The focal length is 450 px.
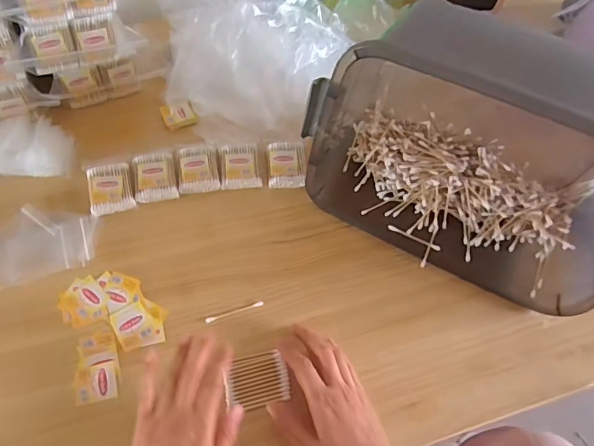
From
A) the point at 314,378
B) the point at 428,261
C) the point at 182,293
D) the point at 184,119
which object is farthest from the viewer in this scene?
the point at 184,119

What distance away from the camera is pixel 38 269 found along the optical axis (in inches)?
20.56

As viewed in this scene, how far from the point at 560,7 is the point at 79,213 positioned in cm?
98.0

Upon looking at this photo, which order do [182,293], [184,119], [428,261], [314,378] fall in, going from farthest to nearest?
[184,119] → [428,261] → [182,293] → [314,378]

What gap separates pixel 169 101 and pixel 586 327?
0.627 meters

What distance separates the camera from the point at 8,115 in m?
0.610

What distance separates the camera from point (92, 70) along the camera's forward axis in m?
0.630

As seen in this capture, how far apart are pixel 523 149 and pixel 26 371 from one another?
2.397 ft

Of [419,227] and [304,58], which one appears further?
[304,58]

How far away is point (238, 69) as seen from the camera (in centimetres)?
63.7

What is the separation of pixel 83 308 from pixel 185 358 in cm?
15.2

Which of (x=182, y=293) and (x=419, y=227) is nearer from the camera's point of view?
(x=182, y=293)

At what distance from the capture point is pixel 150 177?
1.974 feet

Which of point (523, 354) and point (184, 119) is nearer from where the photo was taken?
point (523, 354)

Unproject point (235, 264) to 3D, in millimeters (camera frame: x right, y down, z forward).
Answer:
(-79, 52, 558)

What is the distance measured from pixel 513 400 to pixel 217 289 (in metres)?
0.373

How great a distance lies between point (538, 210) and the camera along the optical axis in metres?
0.621

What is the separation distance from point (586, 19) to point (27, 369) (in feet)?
3.287

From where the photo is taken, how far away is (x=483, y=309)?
58.7cm

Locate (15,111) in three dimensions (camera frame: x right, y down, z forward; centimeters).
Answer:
(-40.9, -16.2, 61.1)

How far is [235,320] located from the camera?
53.2 centimetres

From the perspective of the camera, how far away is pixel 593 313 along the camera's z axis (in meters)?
0.583

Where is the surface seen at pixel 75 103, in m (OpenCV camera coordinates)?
(-0.342, -0.185, 0.657)
